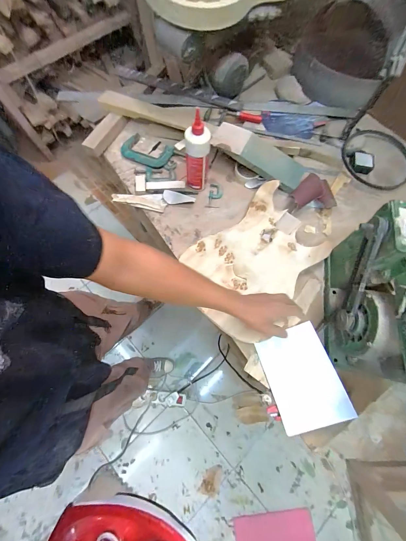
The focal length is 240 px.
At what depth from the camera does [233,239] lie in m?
0.641

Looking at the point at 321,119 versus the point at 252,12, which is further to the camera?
the point at 321,119

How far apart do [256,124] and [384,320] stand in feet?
2.343

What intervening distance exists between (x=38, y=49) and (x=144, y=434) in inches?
76.49

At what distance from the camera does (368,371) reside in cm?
54.8

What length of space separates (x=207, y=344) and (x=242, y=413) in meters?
0.352

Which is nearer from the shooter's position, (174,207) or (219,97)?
(174,207)

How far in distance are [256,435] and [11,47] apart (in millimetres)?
2065

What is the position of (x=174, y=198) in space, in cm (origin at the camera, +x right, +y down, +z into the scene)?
(-8.7, -22.1, 72.7)

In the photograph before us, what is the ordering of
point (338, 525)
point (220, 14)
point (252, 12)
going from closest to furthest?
point (220, 14)
point (252, 12)
point (338, 525)

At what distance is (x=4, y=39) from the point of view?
1023 mm

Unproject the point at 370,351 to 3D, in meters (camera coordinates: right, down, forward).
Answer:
(0.318, 0.154, 0.453)

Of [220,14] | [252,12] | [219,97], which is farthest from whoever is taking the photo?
[219,97]

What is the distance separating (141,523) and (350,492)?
1097 mm

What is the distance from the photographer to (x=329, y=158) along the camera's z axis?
2.538ft

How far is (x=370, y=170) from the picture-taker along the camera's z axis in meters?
0.765

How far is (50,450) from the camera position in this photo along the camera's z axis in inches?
15.02

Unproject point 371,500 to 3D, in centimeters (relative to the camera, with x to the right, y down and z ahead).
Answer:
(63.9, 87.3, 90.5)

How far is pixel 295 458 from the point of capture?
1058mm

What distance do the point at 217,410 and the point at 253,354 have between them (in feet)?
2.380

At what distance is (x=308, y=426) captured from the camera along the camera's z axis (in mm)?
497

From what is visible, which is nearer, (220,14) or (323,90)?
(220,14)

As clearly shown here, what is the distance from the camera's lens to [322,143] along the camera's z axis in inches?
31.22
